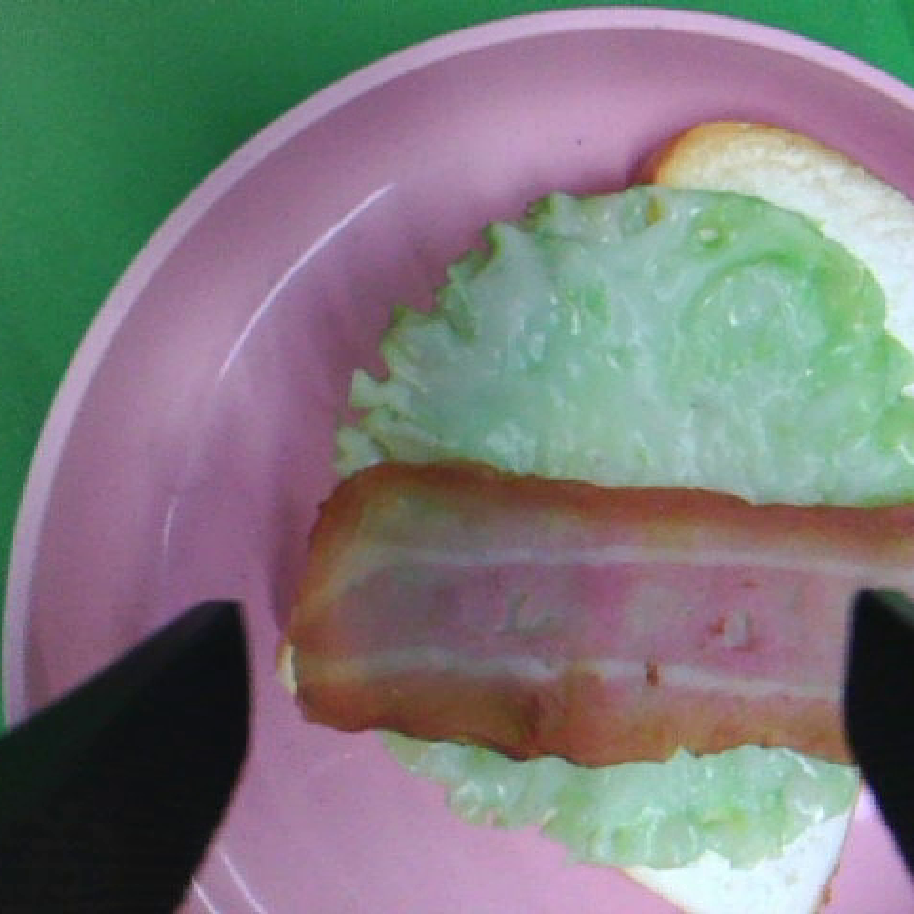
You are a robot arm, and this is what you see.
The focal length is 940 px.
Would the pink plate at pixel (179, 476) appear on the left or right if this photo were shown unmirrored?

Left

To tow the pink plate at pixel (179, 476) further from the centre of the photo, which side of it should the rope be tied to, left or right?

Left

